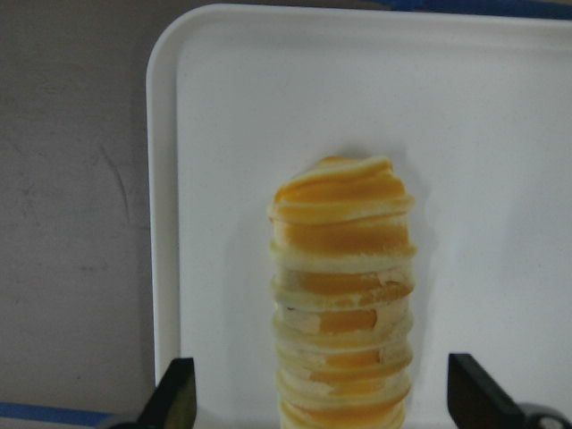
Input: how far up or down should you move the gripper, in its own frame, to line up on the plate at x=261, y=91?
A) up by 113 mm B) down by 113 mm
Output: A
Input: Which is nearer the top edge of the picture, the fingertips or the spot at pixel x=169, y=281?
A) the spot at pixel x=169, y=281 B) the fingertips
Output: A
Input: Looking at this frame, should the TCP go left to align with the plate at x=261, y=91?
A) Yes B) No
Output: A
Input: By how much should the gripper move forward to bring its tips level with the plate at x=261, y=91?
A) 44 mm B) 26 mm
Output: A
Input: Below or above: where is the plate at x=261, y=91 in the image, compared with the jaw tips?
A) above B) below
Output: A
